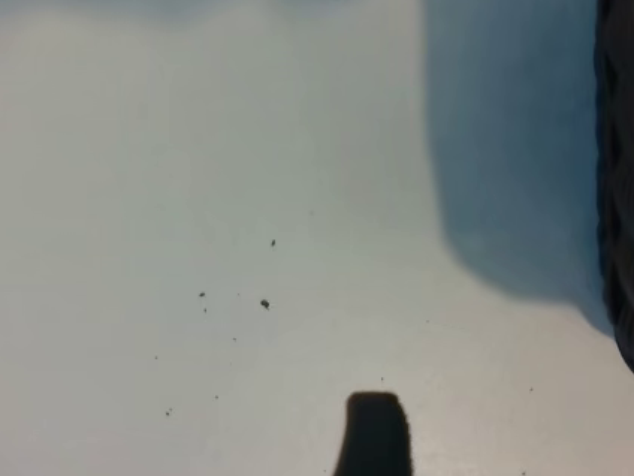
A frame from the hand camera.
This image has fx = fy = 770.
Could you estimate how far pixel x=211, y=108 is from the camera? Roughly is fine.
9 inches.

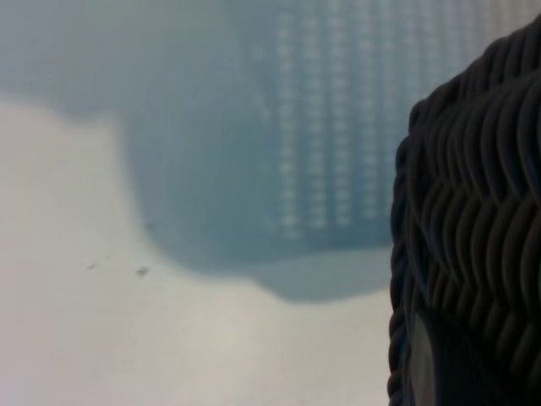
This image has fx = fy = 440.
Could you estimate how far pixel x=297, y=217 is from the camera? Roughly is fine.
8 inches.

